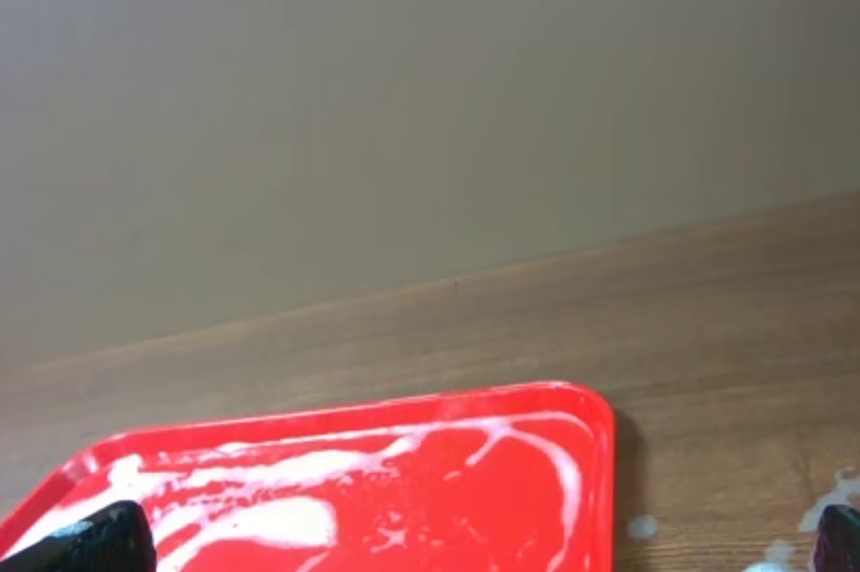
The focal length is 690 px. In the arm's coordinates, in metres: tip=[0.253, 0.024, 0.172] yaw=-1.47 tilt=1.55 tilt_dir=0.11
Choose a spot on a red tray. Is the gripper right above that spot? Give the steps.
Red tray: at (383, 530)
Going straight down, the gripper lands: below the image
Gap right in the image ≈ -0.108 m
Gap up in the image ≈ 0.204 m
Image right, in the arm's axes = (cos(yaw), sin(yaw)) = (cos(-1.47), sin(-1.47)) = (0.101, -0.995)
Image up, in the arm's axes = (-sin(yaw), cos(yaw)) = (0.995, 0.101)
Move = gap right × image right + gap up × image up = -0.108 × (0.101, -0.995) + 0.204 × (0.995, 0.101) = (0.192, 0.128) m
Target = tip + move = (0.253, 0.024) + (0.192, 0.128) = (0.445, 0.152) m
Length of the move = √(0.192² + 0.128²) = 0.231 m
Lined up (within 0.02 m)? 0.231 ≥ 0.02, so no
